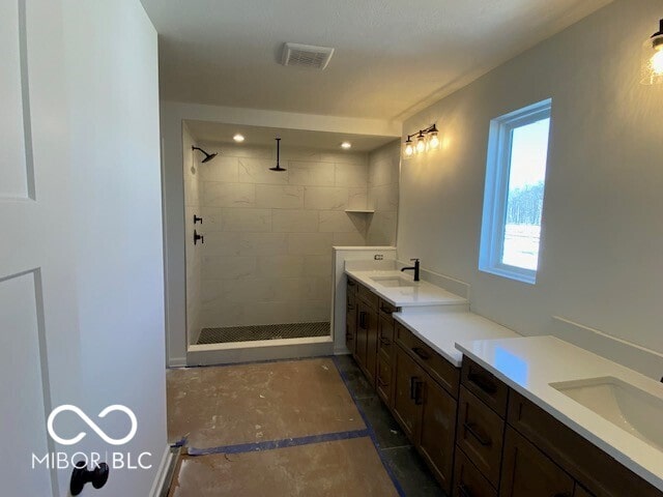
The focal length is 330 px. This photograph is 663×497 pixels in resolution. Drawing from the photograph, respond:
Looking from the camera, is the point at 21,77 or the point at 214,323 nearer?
the point at 21,77

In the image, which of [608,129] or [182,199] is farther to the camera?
[182,199]

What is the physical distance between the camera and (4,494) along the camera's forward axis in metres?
0.48

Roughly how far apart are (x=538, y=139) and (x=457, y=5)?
881 millimetres

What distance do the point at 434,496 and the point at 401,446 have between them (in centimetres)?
39

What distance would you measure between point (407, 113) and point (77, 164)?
273 centimetres

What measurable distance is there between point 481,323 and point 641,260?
898 millimetres

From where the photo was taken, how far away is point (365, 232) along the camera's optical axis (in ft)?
14.5

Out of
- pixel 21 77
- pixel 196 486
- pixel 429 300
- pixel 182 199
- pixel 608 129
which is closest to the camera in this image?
pixel 21 77

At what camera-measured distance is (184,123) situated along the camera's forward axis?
2977 millimetres

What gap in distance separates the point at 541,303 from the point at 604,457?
0.94 m

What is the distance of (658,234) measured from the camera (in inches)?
49.0

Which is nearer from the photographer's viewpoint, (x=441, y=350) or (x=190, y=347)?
(x=441, y=350)

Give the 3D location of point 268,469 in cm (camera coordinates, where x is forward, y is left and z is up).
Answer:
(190, 36, -126)

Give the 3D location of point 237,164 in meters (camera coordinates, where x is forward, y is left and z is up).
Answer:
(4.00, 1.12, 1.01)

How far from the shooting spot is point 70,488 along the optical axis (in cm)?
67

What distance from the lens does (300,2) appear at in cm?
149

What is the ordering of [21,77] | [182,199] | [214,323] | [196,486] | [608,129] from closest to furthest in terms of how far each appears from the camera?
[21,77], [608,129], [196,486], [182,199], [214,323]

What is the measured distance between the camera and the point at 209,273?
407 cm

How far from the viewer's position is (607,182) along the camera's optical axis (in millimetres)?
1421

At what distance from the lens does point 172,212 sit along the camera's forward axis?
115 inches

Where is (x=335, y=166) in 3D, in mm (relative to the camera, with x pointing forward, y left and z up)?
(4273, -46, 1056)

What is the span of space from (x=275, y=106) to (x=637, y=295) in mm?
2723
